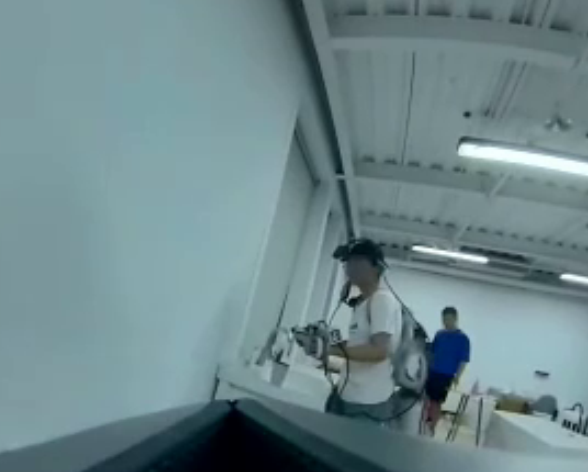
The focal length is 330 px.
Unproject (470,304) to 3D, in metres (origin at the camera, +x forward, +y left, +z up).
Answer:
(4.732, -2.610, -0.975)

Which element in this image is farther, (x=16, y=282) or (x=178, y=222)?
(x=178, y=222)

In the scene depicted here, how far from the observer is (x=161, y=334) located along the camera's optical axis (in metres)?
0.953

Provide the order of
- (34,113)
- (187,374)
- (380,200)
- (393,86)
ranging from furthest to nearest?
(380,200)
(393,86)
(187,374)
(34,113)

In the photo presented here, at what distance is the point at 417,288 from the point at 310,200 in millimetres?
2537

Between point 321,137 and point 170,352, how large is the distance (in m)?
2.105

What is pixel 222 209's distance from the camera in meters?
1.233

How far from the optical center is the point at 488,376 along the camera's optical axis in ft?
14.647

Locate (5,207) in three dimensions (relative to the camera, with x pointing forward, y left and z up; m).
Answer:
(0.440, 0.495, 0.052)

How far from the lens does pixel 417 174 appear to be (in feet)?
10.602

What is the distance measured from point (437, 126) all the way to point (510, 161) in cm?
63.3

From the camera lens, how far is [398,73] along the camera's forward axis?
2124mm

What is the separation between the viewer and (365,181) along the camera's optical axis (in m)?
3.398

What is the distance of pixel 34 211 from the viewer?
1.636 ft

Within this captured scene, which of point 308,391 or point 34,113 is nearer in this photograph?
point 34,113

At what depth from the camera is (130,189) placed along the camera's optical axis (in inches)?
29.43

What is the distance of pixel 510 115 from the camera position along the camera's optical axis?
7.257 ft

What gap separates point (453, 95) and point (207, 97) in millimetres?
1898

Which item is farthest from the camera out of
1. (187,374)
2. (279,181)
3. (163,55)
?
(279,181)

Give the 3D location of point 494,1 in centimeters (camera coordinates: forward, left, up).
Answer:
(143.0, -107.7, 117.6)

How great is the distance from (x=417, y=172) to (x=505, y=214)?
52.53 inches

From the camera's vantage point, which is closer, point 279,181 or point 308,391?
point 308,391

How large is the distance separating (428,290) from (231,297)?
4161mm
